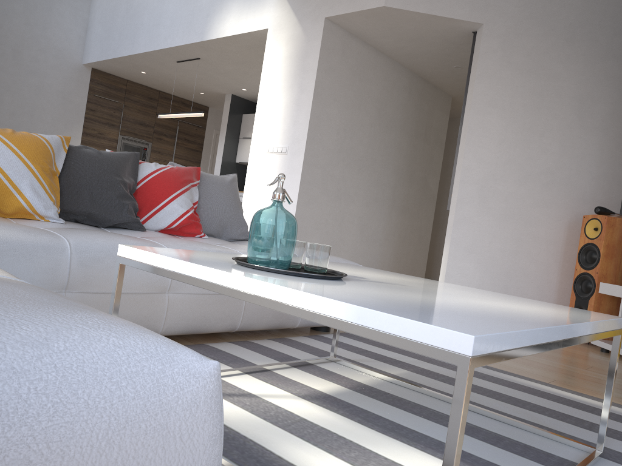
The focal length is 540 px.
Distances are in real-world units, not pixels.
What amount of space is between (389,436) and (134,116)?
27.2 ft

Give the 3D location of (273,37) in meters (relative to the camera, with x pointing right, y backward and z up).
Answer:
(-0.38, -5.36, 1.95)

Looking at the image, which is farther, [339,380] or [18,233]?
[339,380]

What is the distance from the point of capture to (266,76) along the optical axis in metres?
5.36

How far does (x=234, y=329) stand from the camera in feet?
8.05

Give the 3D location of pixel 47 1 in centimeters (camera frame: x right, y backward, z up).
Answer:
(-373, -762, 328)

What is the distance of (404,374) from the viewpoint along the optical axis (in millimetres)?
2324

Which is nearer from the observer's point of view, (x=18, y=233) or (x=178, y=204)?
(x=18, y=233)

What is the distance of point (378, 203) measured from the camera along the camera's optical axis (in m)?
5.91

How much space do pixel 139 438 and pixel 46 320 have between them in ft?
0.53

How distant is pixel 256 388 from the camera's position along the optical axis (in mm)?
1809

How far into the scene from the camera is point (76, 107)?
8.10m

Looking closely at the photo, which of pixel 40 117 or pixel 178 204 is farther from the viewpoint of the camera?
pixel 40 117

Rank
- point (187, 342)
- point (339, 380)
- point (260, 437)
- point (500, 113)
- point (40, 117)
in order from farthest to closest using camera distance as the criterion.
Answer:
point (40, 117) > point (500, 113) > point (187, 342) > point (339, 380) > point (260, 437)

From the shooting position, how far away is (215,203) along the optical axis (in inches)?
123

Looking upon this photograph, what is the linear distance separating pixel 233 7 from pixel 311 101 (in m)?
1.73

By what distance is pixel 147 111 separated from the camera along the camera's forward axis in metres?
8.97

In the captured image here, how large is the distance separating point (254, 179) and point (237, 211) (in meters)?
2.12

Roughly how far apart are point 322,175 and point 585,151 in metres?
2.31

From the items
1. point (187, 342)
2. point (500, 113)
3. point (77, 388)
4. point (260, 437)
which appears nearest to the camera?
point (77, 388)

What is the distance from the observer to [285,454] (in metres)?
1.32

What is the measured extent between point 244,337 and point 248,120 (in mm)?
6485

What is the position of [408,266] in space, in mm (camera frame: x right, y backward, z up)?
(1181, -6527, -401)
